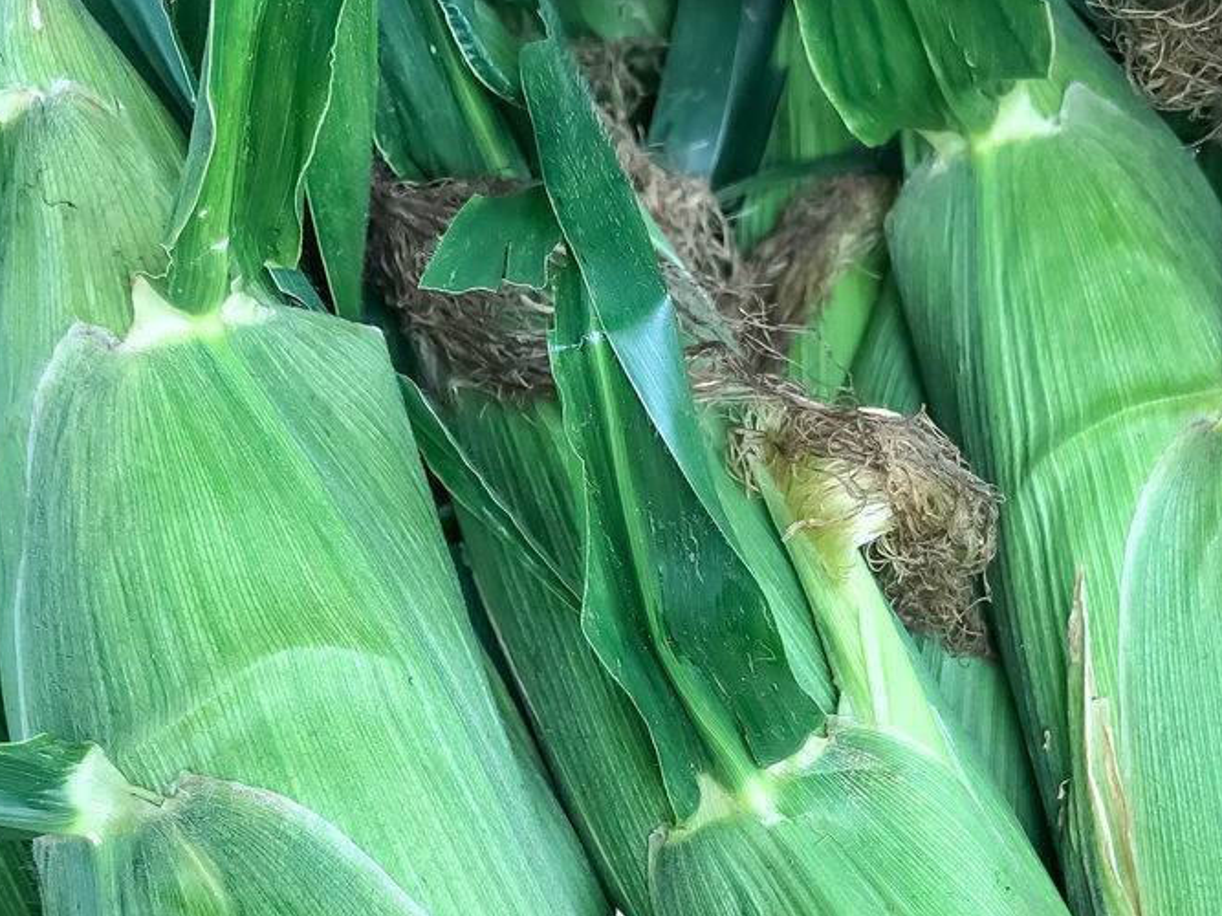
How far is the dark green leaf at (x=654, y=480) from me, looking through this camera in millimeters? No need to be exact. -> About 282 mm.
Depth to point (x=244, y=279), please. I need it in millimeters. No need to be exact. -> About 282 mm.
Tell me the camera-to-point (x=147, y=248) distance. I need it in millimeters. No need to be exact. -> About 281 mm.
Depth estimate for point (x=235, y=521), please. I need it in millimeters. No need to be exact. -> About 268 mm.
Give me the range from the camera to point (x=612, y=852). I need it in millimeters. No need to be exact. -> About 308 mm.
